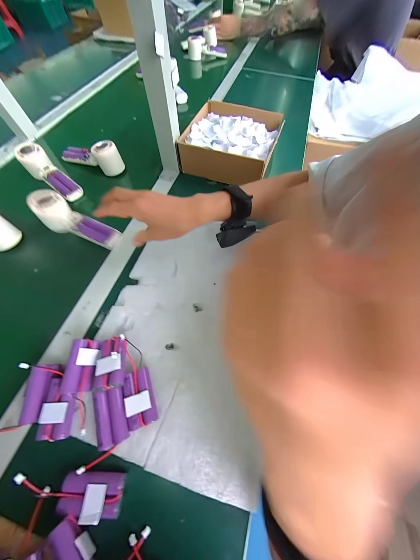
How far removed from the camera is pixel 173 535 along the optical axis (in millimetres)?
214

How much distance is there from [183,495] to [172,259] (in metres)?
0.32

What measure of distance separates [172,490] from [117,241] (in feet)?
1.25

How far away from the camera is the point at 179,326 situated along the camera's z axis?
0.31 meters

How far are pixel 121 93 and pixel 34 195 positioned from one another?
0.59 meters

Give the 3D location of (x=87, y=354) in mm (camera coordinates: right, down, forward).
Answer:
(-168, 103, 261)

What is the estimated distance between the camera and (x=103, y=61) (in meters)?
0.96

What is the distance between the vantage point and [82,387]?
0.25 metres

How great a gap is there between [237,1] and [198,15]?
31.4 cm

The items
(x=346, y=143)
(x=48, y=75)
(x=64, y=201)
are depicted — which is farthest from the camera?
(x=48, y=75)

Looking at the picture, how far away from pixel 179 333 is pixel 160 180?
0.37 m

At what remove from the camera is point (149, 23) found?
26.5 cm

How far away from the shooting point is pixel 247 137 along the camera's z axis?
435mm

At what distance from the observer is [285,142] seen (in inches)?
24.50

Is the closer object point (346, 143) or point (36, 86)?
point (346, 143)

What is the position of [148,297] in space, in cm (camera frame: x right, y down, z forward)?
(-10.6, 3.0, 32.6)

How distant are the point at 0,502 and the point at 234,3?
2.22 meters

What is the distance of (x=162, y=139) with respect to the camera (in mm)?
416

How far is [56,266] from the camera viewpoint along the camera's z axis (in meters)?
0.43

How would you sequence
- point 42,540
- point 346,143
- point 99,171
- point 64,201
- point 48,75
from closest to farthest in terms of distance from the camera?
point 42,540, point 64,201, point 99,171, point 346,143, point 48,75

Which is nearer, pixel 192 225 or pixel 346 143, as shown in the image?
pixel 192 225

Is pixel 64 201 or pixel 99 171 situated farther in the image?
pixel 99 171

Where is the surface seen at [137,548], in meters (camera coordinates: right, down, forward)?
(-0.078, 0.287, 0.203)
